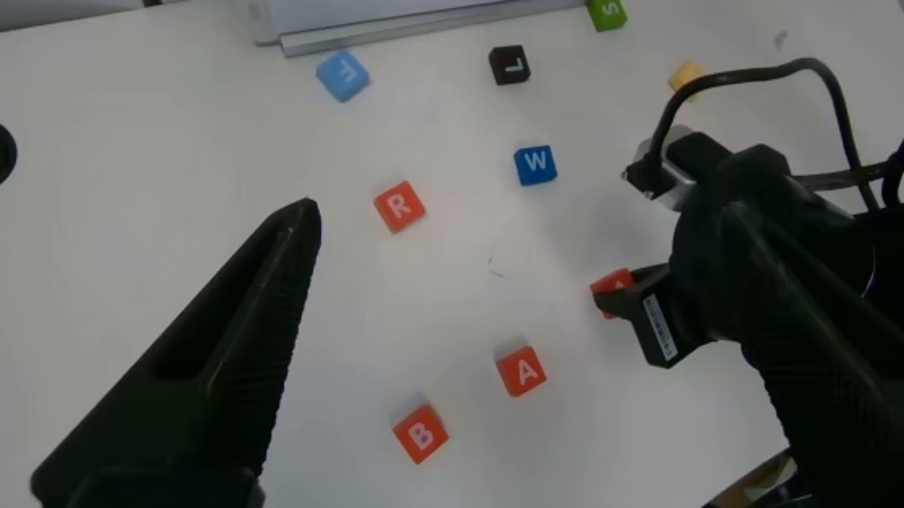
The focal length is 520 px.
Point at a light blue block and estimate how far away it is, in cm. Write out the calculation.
Position in the image: (341, 73)
Edges: (328, 57), (356, 92)
Size in the image = √((356 − 328)² + (92 − 57)²) = 45 px
Real size ≈ 3.5 cm
Distance from the camera = focal length × real size / size in the image = 520 × 3.5 / 45 = 40.4 cm
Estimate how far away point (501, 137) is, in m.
0.462
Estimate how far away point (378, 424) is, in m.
0.381
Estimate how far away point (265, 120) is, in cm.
40.3
